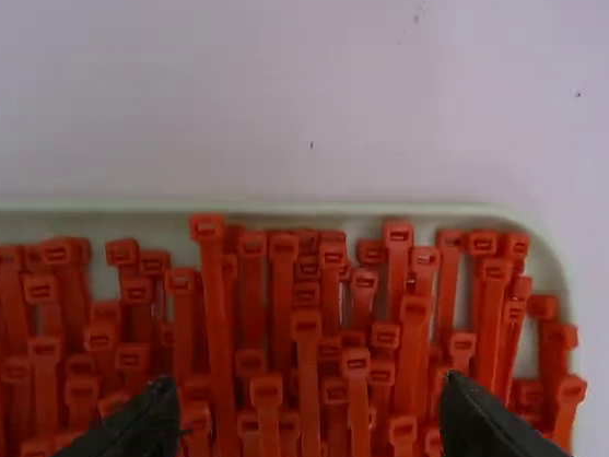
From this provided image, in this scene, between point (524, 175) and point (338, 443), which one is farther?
point (524, 175)

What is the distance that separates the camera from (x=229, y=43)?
15.4 centimetres

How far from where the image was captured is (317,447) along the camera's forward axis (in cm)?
12.9

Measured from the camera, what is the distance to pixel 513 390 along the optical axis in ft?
0.497

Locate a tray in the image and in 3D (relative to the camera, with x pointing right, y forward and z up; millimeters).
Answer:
[92, 221], at (-68, 136, 2)

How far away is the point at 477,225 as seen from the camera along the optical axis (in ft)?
0.489

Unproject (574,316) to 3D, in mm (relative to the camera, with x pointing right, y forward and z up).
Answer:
(95, 148, -31)

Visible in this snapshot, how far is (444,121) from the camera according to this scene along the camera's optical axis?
16.2 cm

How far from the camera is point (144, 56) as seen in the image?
5.89 inches

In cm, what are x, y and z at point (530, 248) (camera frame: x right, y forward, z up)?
(8.1, 15.1, -0.7)

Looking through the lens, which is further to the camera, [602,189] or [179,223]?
[602,189]

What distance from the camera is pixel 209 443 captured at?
4.96 inches

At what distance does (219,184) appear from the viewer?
0.491 feet

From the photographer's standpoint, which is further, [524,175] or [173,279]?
[524,175]

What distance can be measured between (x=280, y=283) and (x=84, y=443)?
0.079 metres

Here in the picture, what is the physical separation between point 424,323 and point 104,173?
0.117 m

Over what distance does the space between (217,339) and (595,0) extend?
0.196m

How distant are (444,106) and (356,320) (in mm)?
87
